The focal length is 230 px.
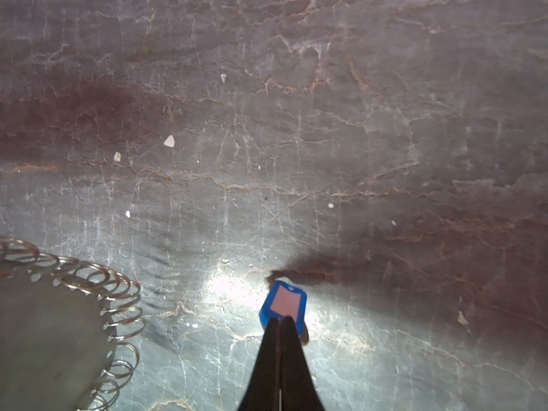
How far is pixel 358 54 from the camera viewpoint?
14.3 centimetres

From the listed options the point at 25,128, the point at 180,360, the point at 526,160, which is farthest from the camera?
the point at 25,128

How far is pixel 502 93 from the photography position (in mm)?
126

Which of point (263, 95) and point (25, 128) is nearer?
point (263, 95)

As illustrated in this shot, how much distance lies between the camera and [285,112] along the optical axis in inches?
6.05

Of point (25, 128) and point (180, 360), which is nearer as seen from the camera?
point (180, 360)

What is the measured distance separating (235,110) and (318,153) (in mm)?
65

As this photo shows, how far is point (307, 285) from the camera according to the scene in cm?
15.1

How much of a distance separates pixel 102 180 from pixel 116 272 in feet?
0.228

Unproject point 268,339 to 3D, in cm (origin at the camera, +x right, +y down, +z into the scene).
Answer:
(-0.2, 4.5, 8.4)

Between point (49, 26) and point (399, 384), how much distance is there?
37.1cm

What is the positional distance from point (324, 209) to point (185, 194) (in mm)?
101

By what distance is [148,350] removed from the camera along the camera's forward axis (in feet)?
0.586

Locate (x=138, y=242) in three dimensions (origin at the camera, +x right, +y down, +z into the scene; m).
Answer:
(-0.105, 0.027, 0.180)

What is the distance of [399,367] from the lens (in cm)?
13.9

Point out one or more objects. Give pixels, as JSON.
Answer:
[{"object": "blue key tag", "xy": [288, 302]}]

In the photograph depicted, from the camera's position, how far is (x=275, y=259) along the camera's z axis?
0.512 feet

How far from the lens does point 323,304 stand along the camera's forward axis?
0.489 ft
